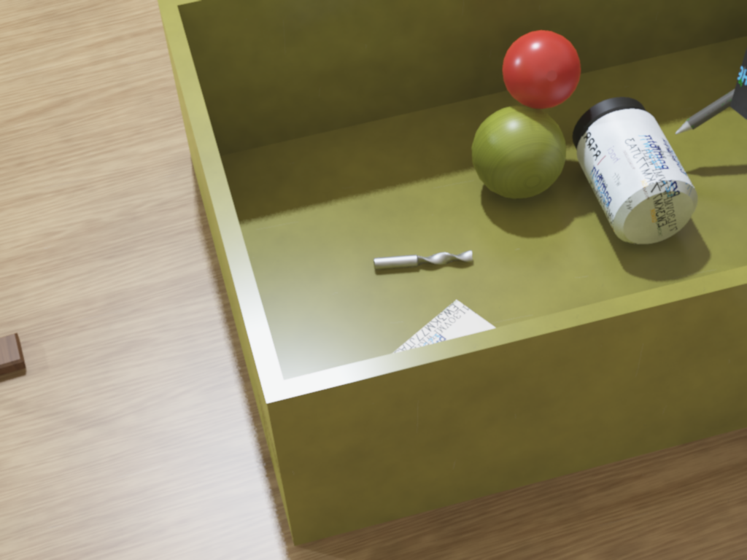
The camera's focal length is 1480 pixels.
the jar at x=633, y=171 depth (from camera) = 44.8 inches
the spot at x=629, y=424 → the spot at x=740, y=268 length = 5.7 inches
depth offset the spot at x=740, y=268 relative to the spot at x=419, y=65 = -12.3 inches
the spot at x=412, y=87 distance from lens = 49.9 inches
